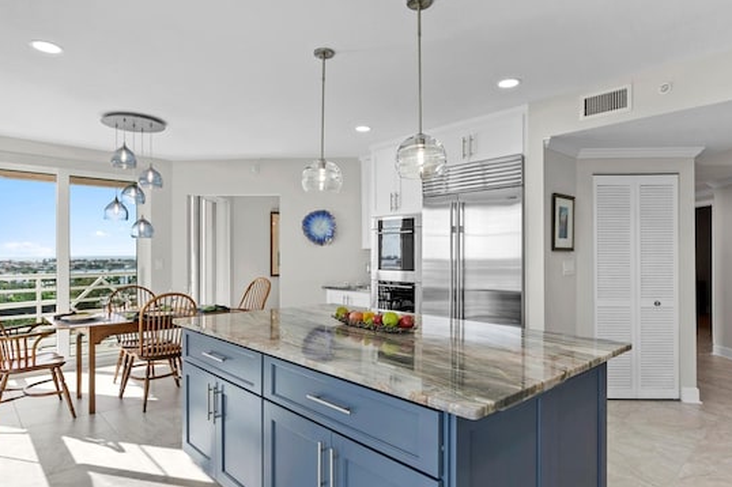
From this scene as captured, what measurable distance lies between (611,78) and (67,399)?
4723 mm

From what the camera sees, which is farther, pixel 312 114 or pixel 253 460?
pixel 312 114

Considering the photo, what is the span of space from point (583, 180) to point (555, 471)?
3.08 m

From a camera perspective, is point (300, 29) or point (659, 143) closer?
point (300, 29)

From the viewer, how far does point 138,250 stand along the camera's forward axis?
19.5 feet

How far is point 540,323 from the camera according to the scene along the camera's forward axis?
12.1 feet

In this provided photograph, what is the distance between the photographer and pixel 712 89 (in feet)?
9.31

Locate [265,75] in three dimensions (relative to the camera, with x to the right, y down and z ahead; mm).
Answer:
(-679, -1144, 3249)

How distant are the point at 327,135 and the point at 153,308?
7.84 feet

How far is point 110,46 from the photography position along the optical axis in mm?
2812

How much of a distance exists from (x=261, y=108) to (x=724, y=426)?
173 inches

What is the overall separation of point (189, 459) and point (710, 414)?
3.96 meters

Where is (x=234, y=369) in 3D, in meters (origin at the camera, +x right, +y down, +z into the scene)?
(-0.65, 0.62, 2.32)

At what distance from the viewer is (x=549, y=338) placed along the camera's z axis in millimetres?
2207

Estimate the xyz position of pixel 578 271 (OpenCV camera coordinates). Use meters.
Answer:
(1.92, 0.25, 4.16)

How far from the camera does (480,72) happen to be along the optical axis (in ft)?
10.4

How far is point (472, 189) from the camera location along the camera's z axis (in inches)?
166

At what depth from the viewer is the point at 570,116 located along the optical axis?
139 inches

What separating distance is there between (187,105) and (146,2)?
5.35 feet

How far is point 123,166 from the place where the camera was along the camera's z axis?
13.1 feet

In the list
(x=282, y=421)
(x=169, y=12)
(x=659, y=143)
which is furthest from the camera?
(x=659, y=143)

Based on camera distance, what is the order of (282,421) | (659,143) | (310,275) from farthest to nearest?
(310,275) → (659,143) → (282,421)
